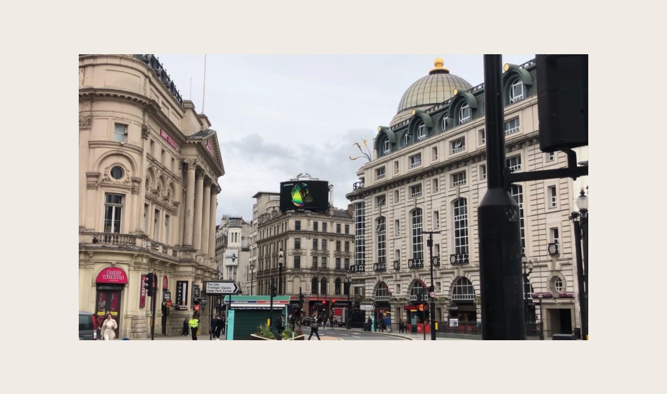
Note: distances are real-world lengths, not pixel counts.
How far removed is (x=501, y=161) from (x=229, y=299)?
33001mm

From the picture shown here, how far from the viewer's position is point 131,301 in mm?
39688

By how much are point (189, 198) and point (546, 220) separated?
29.5 metres

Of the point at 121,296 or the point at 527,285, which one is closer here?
the point at 121,296

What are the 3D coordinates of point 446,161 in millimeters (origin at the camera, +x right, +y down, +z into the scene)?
(10888, -3407, 61656)

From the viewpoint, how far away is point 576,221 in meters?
19.9

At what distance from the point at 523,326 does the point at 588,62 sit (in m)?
1.86

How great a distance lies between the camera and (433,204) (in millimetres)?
63719

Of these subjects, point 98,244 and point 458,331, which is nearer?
point 98,244

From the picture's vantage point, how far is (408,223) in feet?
221

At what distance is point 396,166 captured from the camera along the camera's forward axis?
234 ft

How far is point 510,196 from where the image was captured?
14.9ft

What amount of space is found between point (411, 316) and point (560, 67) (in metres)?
61.7

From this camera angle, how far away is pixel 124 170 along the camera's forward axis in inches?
1620

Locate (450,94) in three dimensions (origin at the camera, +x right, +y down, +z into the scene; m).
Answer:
(14.02, -12.25, 76.56)

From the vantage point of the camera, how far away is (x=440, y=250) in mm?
62531

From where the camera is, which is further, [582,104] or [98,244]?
[98,244]

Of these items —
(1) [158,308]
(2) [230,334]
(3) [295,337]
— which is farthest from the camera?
(1) [158,308]

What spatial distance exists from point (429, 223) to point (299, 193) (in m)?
20.3

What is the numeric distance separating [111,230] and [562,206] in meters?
32.6

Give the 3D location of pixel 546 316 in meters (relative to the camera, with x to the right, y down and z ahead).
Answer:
(16.52, 9.27, 49.66)

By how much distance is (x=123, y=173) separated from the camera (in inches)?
1622

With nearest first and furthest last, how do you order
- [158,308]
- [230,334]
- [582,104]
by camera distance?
[582,104] < [230,334] < [158,308]
